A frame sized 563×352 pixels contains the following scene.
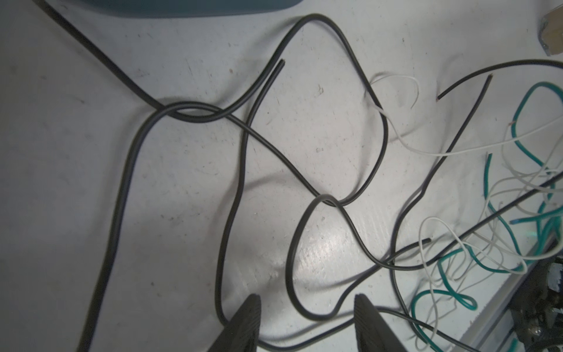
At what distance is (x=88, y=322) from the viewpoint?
82mm

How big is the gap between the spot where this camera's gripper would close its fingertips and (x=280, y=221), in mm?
47

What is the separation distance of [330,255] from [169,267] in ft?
0.315

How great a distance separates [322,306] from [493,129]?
0.275m

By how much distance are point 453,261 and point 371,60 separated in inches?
7.64

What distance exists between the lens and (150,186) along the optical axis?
0.311ft

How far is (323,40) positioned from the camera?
0.140 m

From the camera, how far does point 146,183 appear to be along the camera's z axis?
0.094m

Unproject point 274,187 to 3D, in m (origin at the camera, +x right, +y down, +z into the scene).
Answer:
(-0.017, -0.002, 0.123)

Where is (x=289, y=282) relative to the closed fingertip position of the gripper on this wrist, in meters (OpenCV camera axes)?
(-0.007, 0.001, 0.026)

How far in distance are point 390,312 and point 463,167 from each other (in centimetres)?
16.0

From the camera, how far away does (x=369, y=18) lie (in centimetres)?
15.6

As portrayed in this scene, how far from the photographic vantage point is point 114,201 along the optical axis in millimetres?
89

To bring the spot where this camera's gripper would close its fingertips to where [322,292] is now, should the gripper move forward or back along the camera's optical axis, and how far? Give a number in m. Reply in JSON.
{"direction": "forward", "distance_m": 0.042}

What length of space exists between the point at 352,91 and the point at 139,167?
14.3 cm

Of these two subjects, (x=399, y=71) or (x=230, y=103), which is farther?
(x=399, y=71)

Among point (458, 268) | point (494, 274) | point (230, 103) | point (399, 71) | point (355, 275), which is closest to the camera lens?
point (230, 103)

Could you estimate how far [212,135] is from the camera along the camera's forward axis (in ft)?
0.354

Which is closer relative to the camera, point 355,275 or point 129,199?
point 129,199

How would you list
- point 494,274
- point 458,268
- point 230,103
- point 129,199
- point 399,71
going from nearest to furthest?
point 129,199
point 230,103
point 399,71
point 458,268
point 494,274

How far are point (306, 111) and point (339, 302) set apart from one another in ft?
0.416

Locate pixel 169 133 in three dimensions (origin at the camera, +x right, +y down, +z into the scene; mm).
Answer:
(-67, -27, 99)

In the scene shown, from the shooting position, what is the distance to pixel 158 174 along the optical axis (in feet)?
0.316

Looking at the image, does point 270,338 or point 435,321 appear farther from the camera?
point 435,321

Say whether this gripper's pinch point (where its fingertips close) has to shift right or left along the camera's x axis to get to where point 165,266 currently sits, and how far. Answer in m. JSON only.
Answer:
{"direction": "left", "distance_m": 0.067}

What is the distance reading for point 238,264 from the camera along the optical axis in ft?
0.368

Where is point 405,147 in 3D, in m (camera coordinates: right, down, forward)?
(0.089, -0.037, 0.172)
